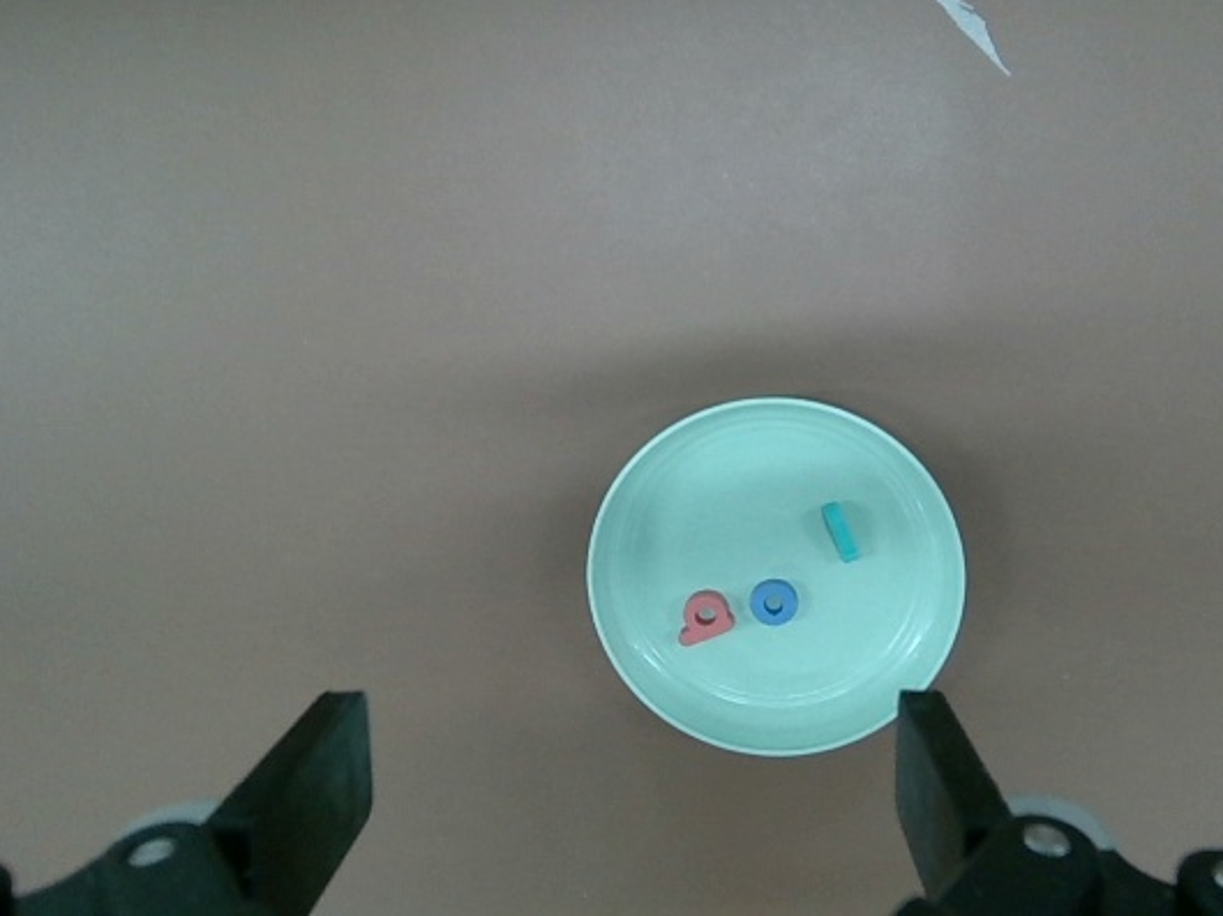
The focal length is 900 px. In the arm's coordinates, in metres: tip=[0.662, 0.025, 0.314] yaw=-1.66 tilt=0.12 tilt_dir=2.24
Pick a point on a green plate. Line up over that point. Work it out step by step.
Green plate: at (640, 504)
Going straight down, the gripper lands at: (728, 383)
Gap right in the picture ~ -0.048 m
Gap up in the picture ~ -0.063 m
Picture right, in the arm's axes = (cos(yaw), sin(yaw)) = (cos(-1.66), sin(-1.66)) = (-0.089, -0.996)
Picture up, in the arm's axes = (-sin(yaw), cos(yaw)) = (0.996, -0.089)
Move = gap right * picture right + gap up * picture up = -0.048 * (-0.089, -0.996) + (-0.063) * (0.996, -0.089) = (-0.058, 0.053) m
Target = tip + move = (0.662, 0.025) + (-0.058, 0.053) = (0.604, 0.078) m
Distance to move = sqrt((-0.058)**2 + 0.053**2) = 0.079 m
Already lined up (within 0.02 m)? 0.079 >= 0.02, so no
